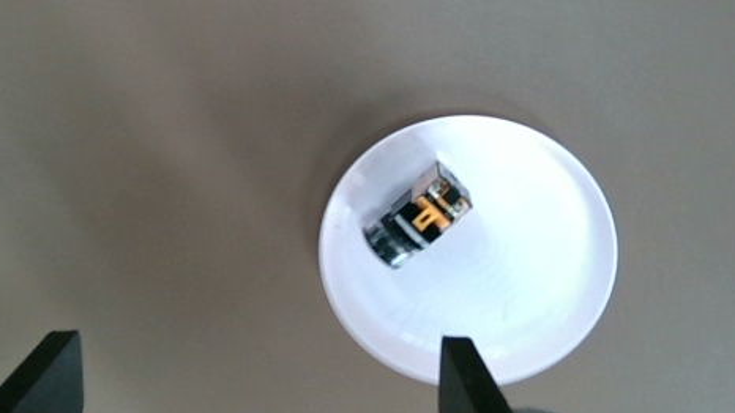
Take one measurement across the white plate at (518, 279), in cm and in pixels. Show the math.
True span: about 18.8 cm
Edge pixels: (320, 249), (615, 249)
Span in the image = 615 - 320 = 295 px
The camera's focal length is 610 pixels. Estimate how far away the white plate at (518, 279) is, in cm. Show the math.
Depth = focal length * true span / span in the image = 610 * 18.8 / 295 = 38.9 cm
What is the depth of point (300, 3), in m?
0.39
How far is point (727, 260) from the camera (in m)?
0.38
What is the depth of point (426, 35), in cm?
38.3
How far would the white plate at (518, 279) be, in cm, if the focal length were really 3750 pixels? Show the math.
Depth = focal length * true span / span in the image = 3750 * 18.8 / 295 = 239.0 cm
